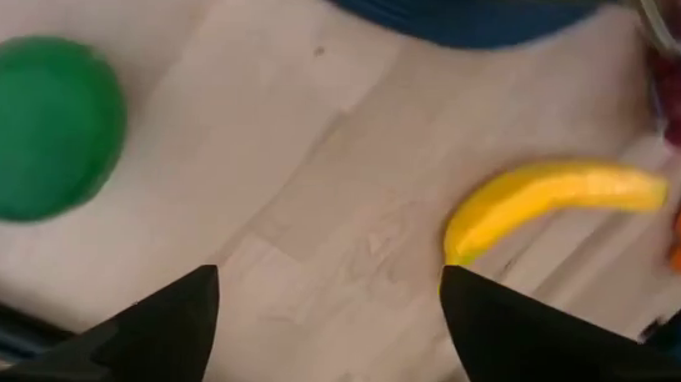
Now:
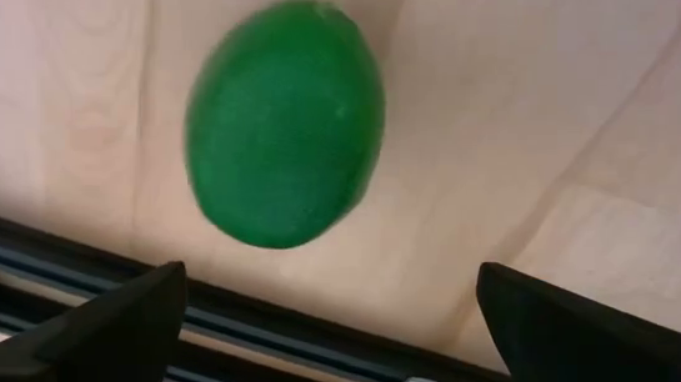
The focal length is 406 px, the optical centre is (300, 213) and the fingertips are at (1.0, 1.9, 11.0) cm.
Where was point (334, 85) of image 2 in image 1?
[86, 107]
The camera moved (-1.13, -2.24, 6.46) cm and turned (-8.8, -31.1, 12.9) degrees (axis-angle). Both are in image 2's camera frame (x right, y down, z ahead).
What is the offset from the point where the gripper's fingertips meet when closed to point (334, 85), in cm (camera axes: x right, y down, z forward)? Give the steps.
Same point in image 1: (86, 107)
Lens distortion: small, but the parallax is too slight for a reliable depth
Depth ≈ 11.3 cm
Right of the camera = (x − centre x) × depth ÷ focal length = (334 − 300) × 11.3 ÷ 406 = 0.9 cm
Down from the camera = (y − centre y) × depth ÷ focal length = (85 − 213) × 11.3 ÷ 406 = -3.6 cm
Offset = (right, down, depth) − fingertips = (0.9, -3.6, 11.3) − (1.0, 1.9, 11.0) = (-0.1, -5.5, 0.3) cm
Between the fingers? no
